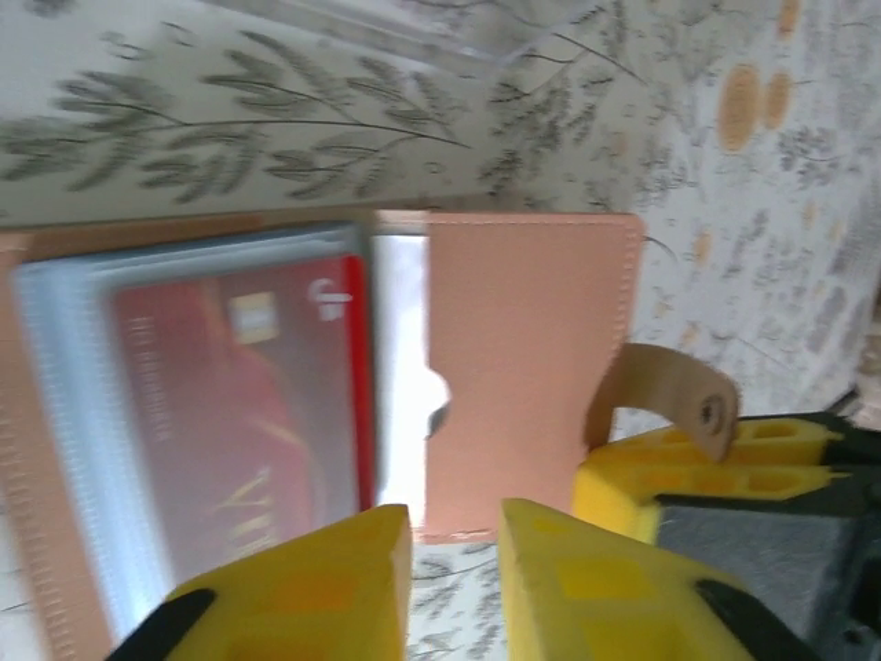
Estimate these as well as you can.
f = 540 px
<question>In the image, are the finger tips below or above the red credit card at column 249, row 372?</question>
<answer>below</answer>
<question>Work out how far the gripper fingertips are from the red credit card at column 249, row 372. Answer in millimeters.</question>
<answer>59 mm</answer>
